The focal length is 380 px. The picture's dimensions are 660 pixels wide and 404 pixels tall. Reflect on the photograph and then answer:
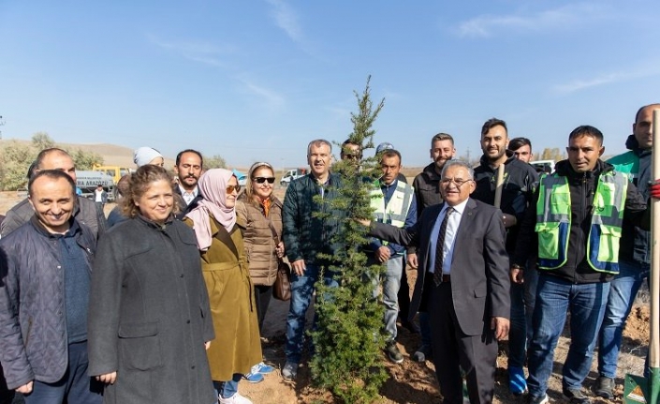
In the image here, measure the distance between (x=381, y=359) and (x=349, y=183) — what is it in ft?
6.90

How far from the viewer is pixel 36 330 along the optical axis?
2.34 metres

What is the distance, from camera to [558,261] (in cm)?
340

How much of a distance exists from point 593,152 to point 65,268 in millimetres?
4167

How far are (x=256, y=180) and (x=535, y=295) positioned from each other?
120 inches

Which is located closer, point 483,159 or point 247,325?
point 247,325

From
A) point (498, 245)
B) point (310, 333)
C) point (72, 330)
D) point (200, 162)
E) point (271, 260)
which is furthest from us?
point (200, 162)

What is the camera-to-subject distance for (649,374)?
9.91 feet

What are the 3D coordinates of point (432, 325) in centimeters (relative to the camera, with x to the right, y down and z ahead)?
(90, 108, 334)

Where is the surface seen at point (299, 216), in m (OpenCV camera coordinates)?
(-0.34, 0.17, 4.23)

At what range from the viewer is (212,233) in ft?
10.5

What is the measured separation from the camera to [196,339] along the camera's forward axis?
2.67 m

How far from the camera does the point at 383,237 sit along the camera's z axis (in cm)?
367

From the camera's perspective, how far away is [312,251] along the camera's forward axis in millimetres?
4125

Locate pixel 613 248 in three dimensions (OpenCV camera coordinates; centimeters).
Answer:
(246, 41, 330)

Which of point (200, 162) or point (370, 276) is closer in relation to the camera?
point (370, 276)

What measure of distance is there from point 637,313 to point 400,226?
4278mm

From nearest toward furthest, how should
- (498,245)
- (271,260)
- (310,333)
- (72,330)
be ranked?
1. (72,330)
2. (498,245)
3. (310,333)
4. (271,260)

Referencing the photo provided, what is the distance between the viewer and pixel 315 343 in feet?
11.8

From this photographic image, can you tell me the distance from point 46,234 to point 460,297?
2.98 metres

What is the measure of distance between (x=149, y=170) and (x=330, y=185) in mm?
2022

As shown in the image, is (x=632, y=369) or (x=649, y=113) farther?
(x=632, y=369)

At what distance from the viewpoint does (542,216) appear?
351cm
